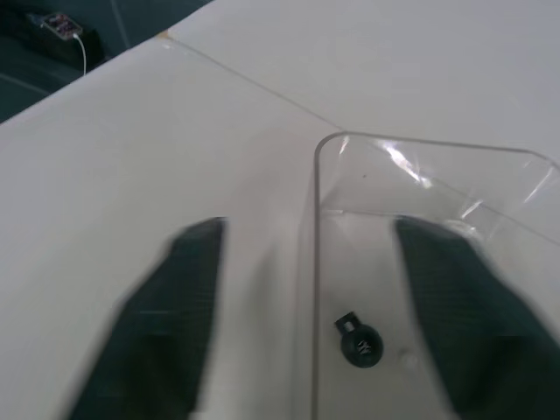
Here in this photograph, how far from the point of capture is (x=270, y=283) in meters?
0.178

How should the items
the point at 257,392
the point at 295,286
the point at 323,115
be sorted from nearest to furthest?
the point at 257,392 < the point at 295,286 < the point at 323,115

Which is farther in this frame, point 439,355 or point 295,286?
point 295,286

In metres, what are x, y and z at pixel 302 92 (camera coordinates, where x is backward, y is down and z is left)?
(-0.286, -0.099, -0.019)

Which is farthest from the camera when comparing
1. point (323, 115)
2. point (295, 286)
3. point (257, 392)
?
point (323, 115)

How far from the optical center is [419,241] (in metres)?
0.088

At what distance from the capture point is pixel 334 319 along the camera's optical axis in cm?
16.6

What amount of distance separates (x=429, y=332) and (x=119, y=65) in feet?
1.042

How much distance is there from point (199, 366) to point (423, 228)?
63mm

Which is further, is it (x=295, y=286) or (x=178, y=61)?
(x=178, y=61)

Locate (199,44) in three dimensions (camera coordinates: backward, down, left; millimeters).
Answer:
(-325, -158, 75)

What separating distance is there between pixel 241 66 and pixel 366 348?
0.831ft

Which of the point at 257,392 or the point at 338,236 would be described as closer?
the point at 257,392

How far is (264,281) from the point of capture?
0.179 m

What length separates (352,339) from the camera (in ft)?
0.505

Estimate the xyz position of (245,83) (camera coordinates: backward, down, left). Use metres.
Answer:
(-0.290, -0.108, 0.029)

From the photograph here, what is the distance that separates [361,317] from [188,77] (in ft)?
0.775

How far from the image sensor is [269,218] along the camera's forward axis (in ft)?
0.671

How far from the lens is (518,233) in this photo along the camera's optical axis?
0.697 ft

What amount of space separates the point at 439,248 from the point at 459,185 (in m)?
0.177

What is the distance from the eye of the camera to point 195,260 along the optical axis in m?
0.076

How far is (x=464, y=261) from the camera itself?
7.3cm

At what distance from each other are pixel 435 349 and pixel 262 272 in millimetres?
114
